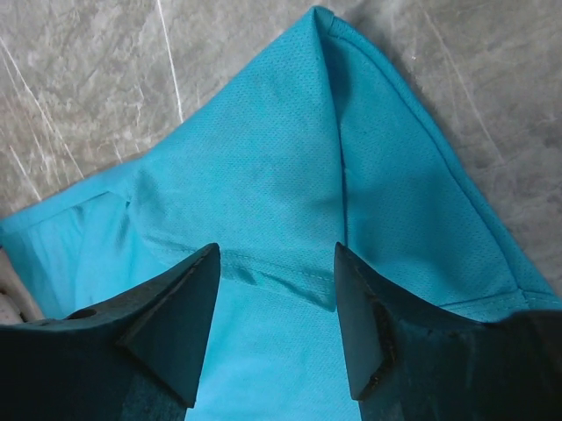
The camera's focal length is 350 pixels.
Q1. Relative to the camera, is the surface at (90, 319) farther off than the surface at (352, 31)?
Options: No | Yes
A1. No

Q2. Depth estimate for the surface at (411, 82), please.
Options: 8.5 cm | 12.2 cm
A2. 12.2 cm

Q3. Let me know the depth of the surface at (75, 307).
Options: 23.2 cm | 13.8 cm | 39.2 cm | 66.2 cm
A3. 39.2 cm

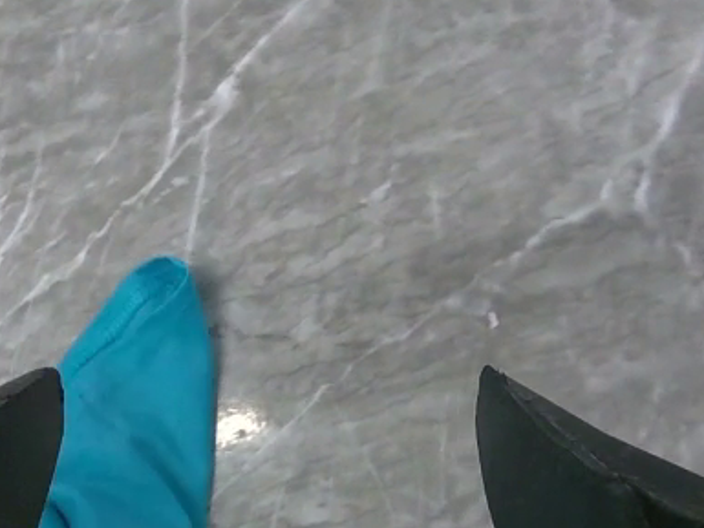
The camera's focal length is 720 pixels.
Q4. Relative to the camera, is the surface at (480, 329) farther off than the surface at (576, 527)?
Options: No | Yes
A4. Yes

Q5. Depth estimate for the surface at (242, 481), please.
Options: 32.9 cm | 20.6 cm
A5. 32.9 cm

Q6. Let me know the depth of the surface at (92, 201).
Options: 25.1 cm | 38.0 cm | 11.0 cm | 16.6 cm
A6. 38.0 cm

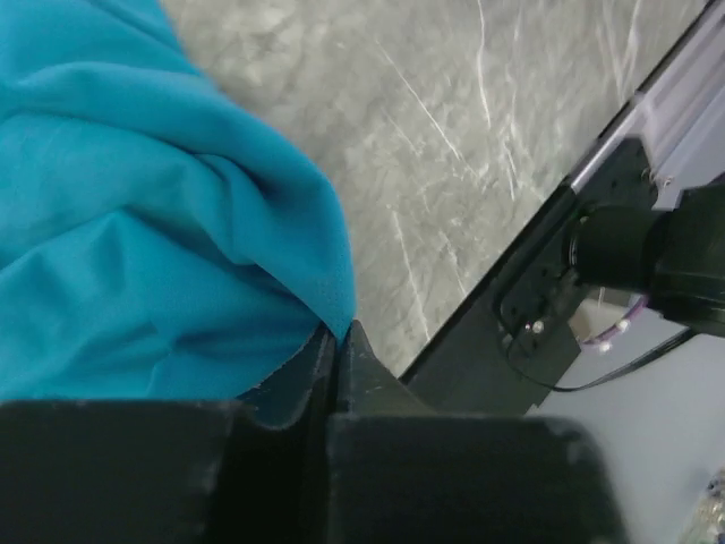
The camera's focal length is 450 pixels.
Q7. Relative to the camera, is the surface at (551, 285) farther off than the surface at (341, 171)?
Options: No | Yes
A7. Yes

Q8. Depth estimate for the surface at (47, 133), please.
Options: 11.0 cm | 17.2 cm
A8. 17.2 cm

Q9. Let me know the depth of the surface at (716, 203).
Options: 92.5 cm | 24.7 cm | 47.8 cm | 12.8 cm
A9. 24.7 cm

